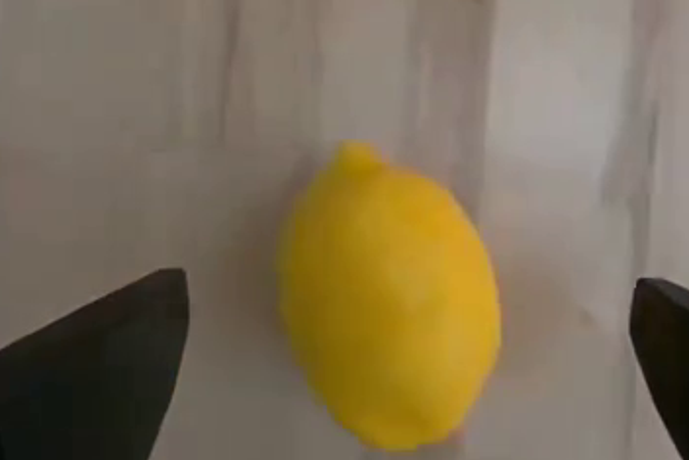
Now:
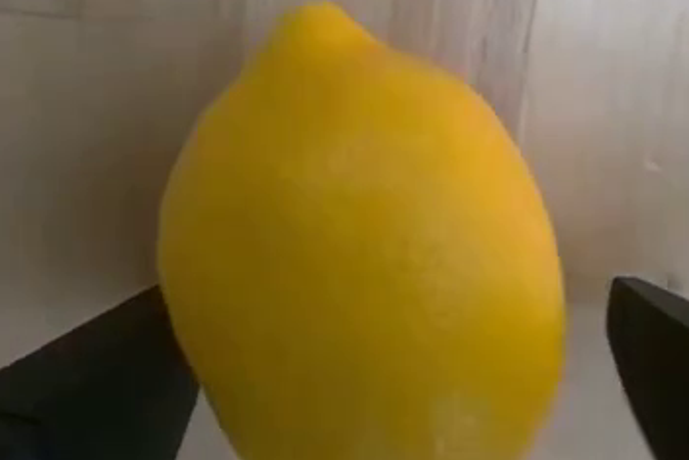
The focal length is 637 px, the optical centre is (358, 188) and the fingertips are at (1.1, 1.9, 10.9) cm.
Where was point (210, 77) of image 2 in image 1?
[291, 186]
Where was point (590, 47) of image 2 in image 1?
[518, 167]
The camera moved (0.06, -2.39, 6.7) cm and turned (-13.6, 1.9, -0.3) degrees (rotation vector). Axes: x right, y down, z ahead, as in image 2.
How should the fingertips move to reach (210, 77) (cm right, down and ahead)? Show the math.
Same point in image 1: (291, 186)
Lens distortion: small
With the camera's turn undone = (291, 186) rotated by (13.6, -1.9, 0.3) degrees = (268, 31)
Parallax in x = 268 - 210 = 58 px
Pixels from centre = 268 - 358 = -90 px
Depth = (focal length · move right - pixels from centre · move ahead) / parallax = (637 · 0.06 - (-90) · 6.7) / 58 = (38.22 - (-603)) / 58 = 641.22 / 58 = 11.1 cm
Right of the camera = (x - centre x) · depth / focal length = (210 - 358) · 11.1 / 637 = -2.6 cm
Down from the camera = (y - centre y) · depth / focal length = (77 - 188) · 11.1 / 637 = -1.9 cm
From the fingertips = (right, down, depth) - fingertips = (-2.6, -1.9, 11.1) - (1.1, 1.9, 10.9) = (-3.7, -3.8, 0.2) cm
Between the fingers? no
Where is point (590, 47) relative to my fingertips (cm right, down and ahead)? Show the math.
Same point in image 1: (518, 167)
Lens distortion: small
With the camera's turn undone = (518, 167) rotated by (13.6, -1.9, 0.3) degrees = (502, 13)
Parallax in x = 502 - 590 = -88 px
Pixels from centre = 502 - 358 = 144 px
Depth = (focal length · move right - pixels from centre · move ahead) / parallax = (637 · 0.06 - 144 · 6.7) / (-88) = (38.22 - 964.8) / (-88) = -926.58 / (-88) = 10.5 cm
Right of the camera = (x - centre x) · depth / focal length = (590 - 358) · 10.5 / 637 = 3.8 cm
Down from the camera = (y - centre y) · depth / focal length = (47 - 188) · 10.5 / 637 = -2.3 cm
From the fingertips = (right, down, depth) - fingertips = (3.8, -2.3, 10.5) - (1.1, 1.9, 10.9) = (2.7, -4.2, -0.4) cm
Between the fingers? no
